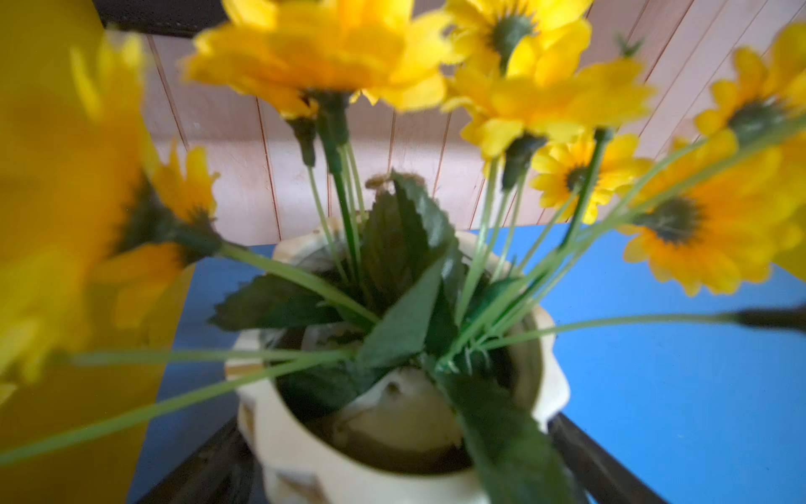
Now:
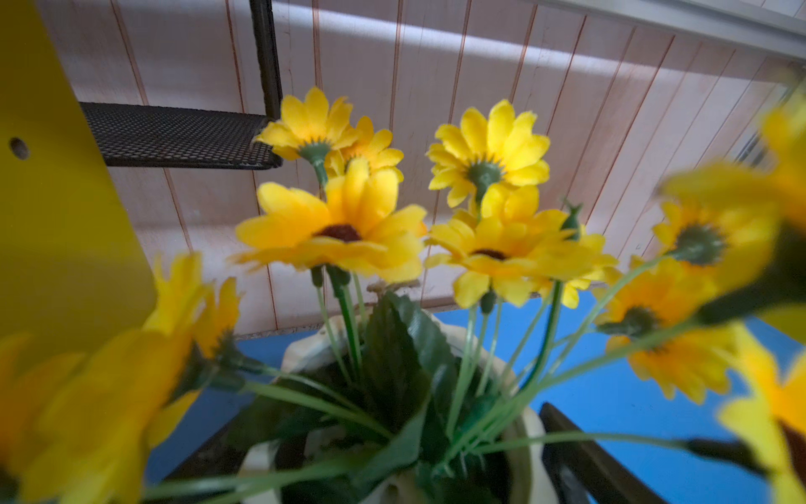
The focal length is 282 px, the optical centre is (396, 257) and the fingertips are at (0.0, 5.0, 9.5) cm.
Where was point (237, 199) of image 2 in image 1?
[238, 111]
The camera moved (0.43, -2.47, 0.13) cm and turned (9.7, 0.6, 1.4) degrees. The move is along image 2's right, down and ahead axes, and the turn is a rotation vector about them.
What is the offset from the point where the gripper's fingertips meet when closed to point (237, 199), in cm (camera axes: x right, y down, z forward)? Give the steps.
Same point in image 1: (238, 111)
Lens distortion: small, but non-square pixels can throw off triangulation
Depth ≈ 28.4 cm
Right of the camera ≈ -16.0 cm
Down from the camera ≈ -5.5 cm
From the fingertips = (right, down, depth) - fingertips = (-16.0, -5.5, 28.4) - (0.0, 5.0, 9.5) = (-16.0, -10.5, 18.9) cm
Is that point where the fingertips would close? no
